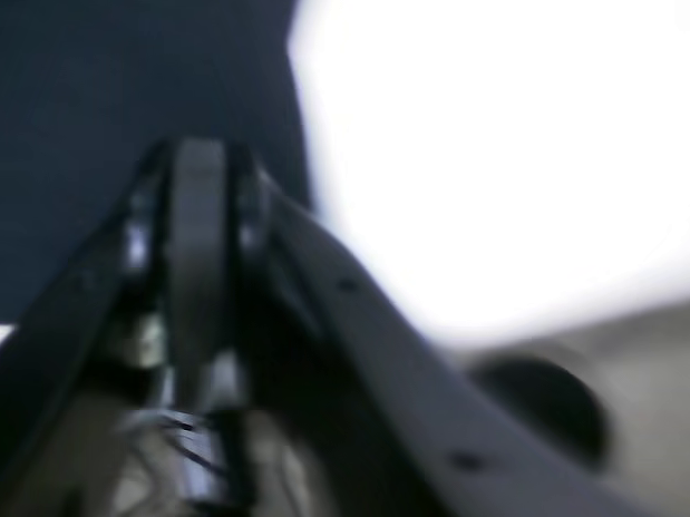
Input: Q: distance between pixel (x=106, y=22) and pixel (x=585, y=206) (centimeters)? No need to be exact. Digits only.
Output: 13
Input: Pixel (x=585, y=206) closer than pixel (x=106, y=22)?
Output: no
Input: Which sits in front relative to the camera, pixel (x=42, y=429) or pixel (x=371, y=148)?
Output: pixel (x=42, y=429)
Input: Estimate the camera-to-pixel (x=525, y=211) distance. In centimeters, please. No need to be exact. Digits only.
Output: 17
